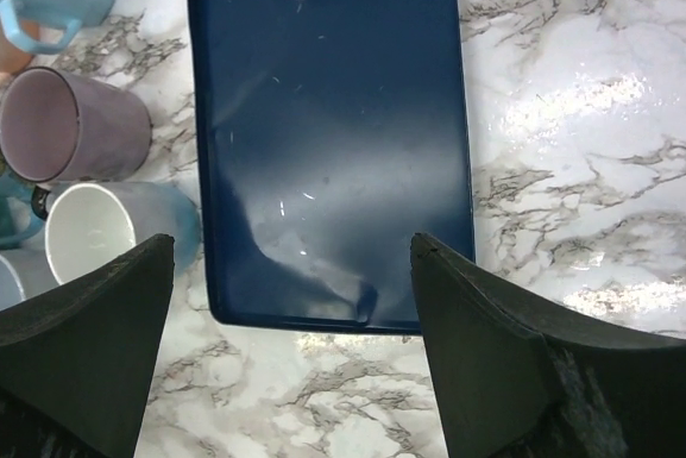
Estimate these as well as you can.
Rotate the picture 90 degrees anticlockwise: which edge, bottom or top, is the white mug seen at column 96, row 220 now closer to?
bottom
If the image were mirrored left to right before planning, on which side, left or right, would the white mug appear?
right
